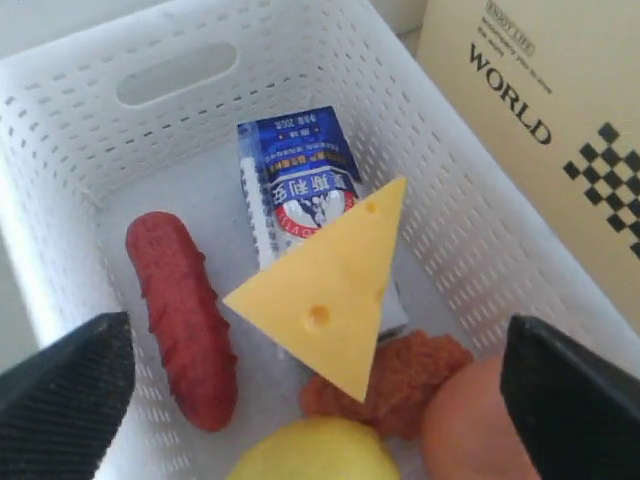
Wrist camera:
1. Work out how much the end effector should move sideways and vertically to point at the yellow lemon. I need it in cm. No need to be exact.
Left 0 cm and down 5 cm
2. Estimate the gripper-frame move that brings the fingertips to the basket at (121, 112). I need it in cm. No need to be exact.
Left 8 cm, up 4 cm and forward 11 cm
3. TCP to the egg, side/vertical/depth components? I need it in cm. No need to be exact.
Right 5 cm, down 5 cm and forward 2 cm
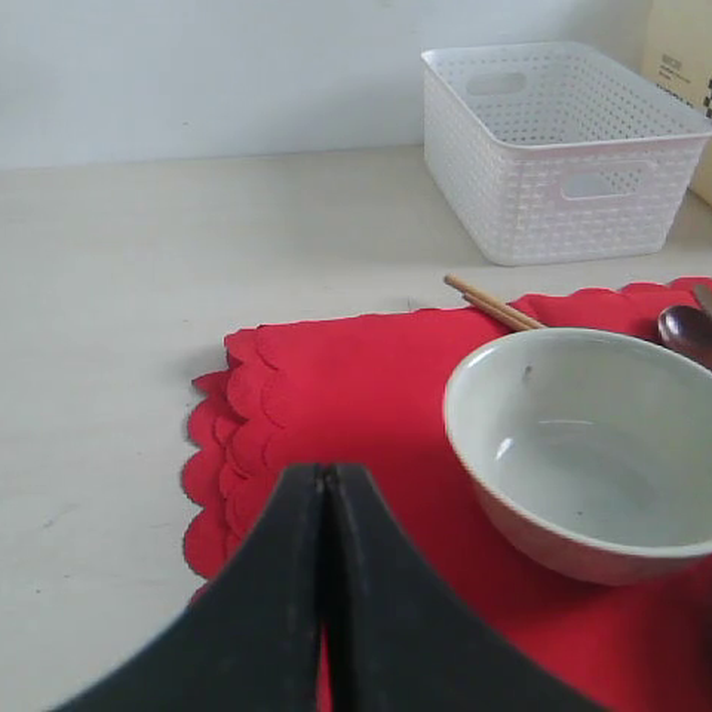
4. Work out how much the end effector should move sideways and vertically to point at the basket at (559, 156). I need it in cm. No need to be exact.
Right 14 cm and up 1 cm
